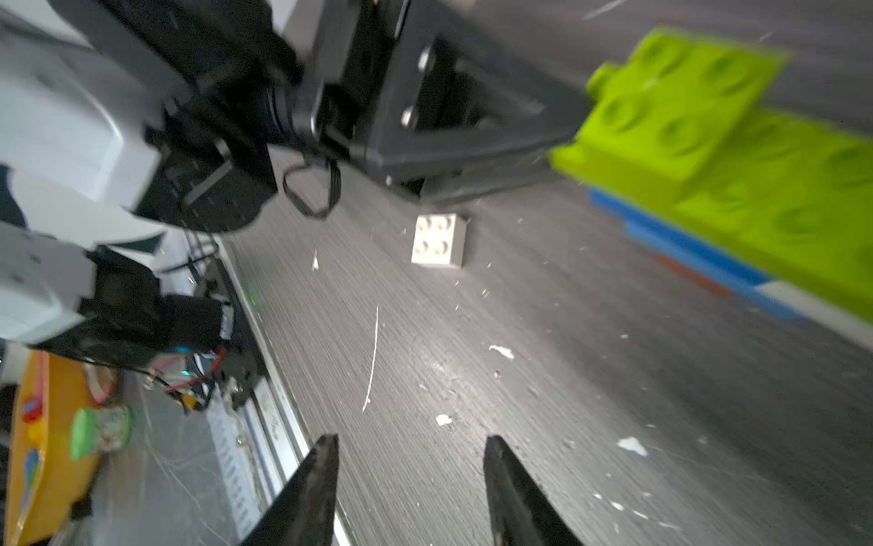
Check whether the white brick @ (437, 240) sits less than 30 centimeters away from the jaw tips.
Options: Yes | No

Yes

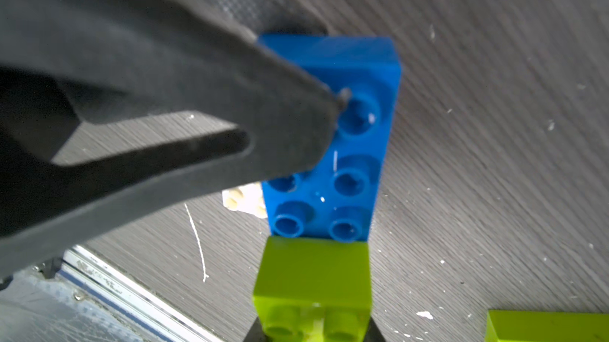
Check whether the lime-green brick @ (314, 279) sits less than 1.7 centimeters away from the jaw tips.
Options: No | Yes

No

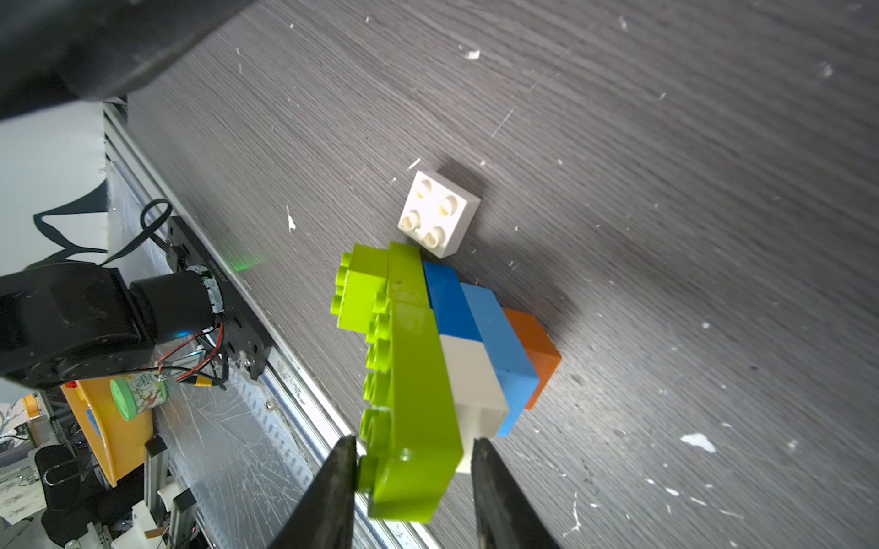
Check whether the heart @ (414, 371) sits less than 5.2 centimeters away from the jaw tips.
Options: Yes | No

Yes

